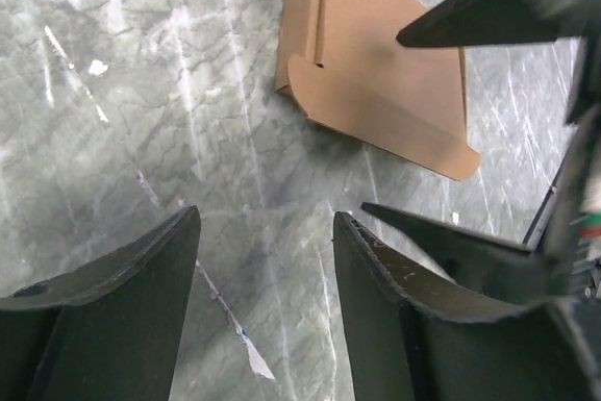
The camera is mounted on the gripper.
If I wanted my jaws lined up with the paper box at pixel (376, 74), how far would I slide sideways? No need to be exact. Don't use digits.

Right by five centimetres

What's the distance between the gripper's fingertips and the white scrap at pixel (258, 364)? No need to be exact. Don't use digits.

Seven centimetres

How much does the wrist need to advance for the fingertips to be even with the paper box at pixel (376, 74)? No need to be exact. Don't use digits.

Nine centimetres

